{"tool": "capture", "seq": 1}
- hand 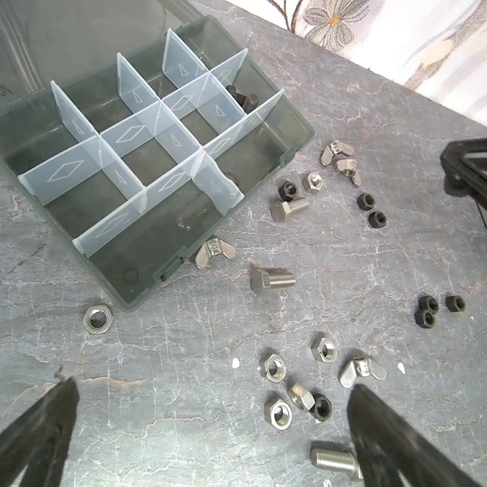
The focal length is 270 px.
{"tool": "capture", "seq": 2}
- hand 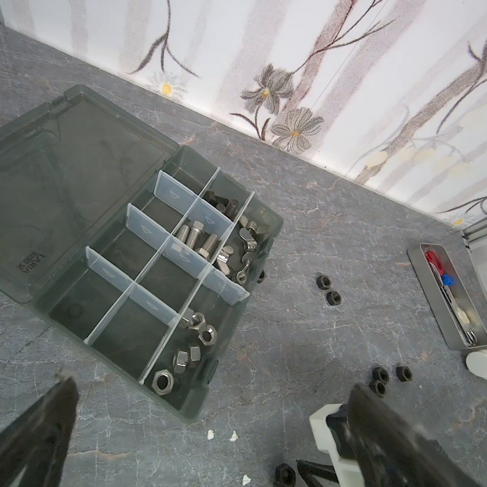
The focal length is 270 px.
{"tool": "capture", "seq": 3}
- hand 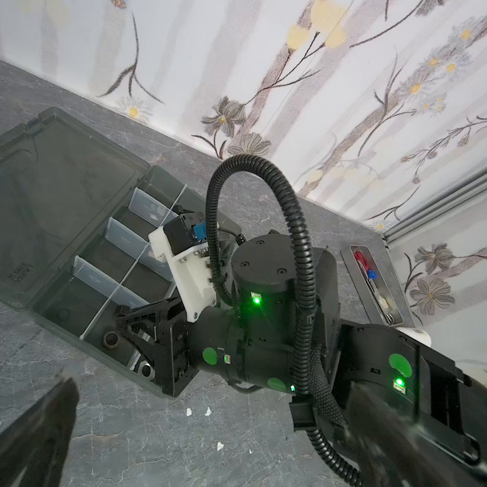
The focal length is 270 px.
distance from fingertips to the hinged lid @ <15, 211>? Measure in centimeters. 40.7
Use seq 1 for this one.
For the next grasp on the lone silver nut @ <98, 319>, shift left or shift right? left
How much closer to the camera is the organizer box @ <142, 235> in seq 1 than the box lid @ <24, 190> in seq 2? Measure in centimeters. 7.0
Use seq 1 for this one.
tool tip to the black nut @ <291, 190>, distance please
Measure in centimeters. 30.5
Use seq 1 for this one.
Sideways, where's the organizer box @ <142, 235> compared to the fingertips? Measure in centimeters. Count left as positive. 7.0
